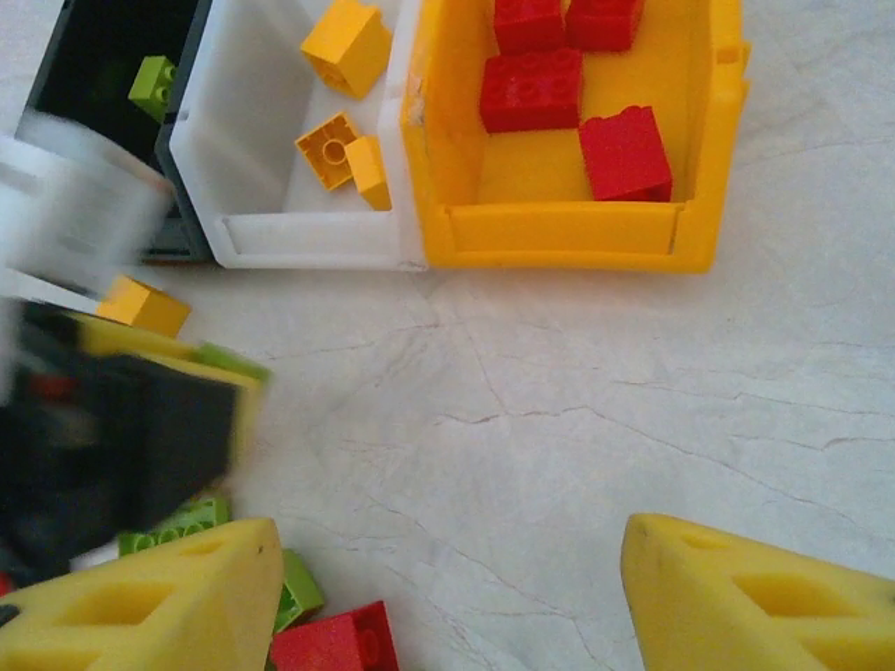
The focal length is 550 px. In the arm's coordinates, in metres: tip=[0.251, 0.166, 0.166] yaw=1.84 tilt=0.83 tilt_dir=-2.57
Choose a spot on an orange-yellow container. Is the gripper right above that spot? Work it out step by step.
Orange-yellow container: pixel (574, 231)
Going straight down, the gripper lands at: (561, 532)
Error right in the picture ≈ 0.020 m
Error up in the picture ≈ 0.116 m
Picture right, in the arm's axes = (cos(yaw), sin(yaw)) = (cos(1.84), sin(1.84)) = (-0.266, 0.964)
Picture up, in the arm's axes = (-sin(yaw), cos(yaw)) = (-0.964, -0.266)
Move = error right × picture right + error up × picture up = 0.020 × (-0.266, 0.964) + 0.116 × (-0.964, -0.266) = (-0.117, -0.012) m
New position = tip + move = (0.251, 0.166) + (-0.117, -0.012) = (0.134, 0.154) m
Length of the move = √((-0.117)² + (-0.012)²) = 0.118 m
Lined up (within 0.02 m)? 0.118 ≥ 0.02, so no
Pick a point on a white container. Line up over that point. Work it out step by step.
White container: pixel (253, 140)
Going straight down, the gripper lands at: (561, 532)
Error right in the picture ≈ -0.145 m
Error up in the picture ≈ 0.202 m
Picture right, in the arm's axes = (cos(yaw), sin(yaw)) = (cos(1.84), sin(1.84)) = (-0.266, 0.964)
Picture up, in the arm's axes = (-sin(yaw), cos(yaw)) = (-0.964, -0.266)
Move = error right × picture right + error up × picture up = -0.145 × (-0.266, 0.964) + 0.202 × (-0.964, -0.266) = (-0.156, -0.194) m
New position = tip + move = (0.251, 0.166) + (-0.156, -0.194) = (0.095, -0.028) m
Length of the move = √((-0.156)² + (-0.194)²) = 0.249 m
Lined up already (within 0.02 m)? 0.249 ≥ 0.02, so no
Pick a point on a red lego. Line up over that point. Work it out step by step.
Red lego: pixel (337, 645)
Going straight down, the gripper lands at: (561, 532)
Error right in the picture ≈ -0.087 m
Error up in the picture ≈ -0.042 m
Picture right, in the arm's axes = (cos(yaw), sin(yaw)) = (cos(1.84), sin(1.84)) = (-0.266, 0.964)
Picture up, in the arm's axes = (-sin(yaw), cos(yaw)) = (-0.964, -0.266)
Move = error right × picture right + error up × picture up = -0.087 × (-0.266, 0.964) + (-0.042) × (-0.964, -0.266) = (0.064, -0.073) m
New position = tip + move = (0.251, 0.166) + (0.064, -0.073) = (0.315, 0.093) m
Length of the move = √(0.064² + (-0.073)²) = 0.097 m
Lined up already (within 0.02 m)? 0.097 ≥ 0.02, so no
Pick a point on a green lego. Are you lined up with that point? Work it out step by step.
Green lego: pixel (151, 84)
Going straight down, the gripper lands at: (561, 532)
Error right in the picture ≈ -0.232 m
Error up in the picture ≈ 0.271 m
Picture right, in the arm's axes = (cos(yaw), sin(yaw)) = (cos(1.84), sin(1.84)) = (-0.266, 0.964)
Picture up, in the arm's axes = (-sin(yaw), cos(yaw)) = (-0.964, -0.266)
Move = error right × picture right + error up × picture up = -0.232 × (-0.266, 0.964) + 0.271 × (-0.964, -0.266) = (-0.200, -0.296) m
New position = tip + move = (0.251, 0.166) + (-0.200, -0.296) = (0.051, -0.130) m
Length of the move = √((-0.200)² + (-0.296)²) = 0.357 m
Lined up (within 0.02 m)? 0.357 ≥ 0.02, so no
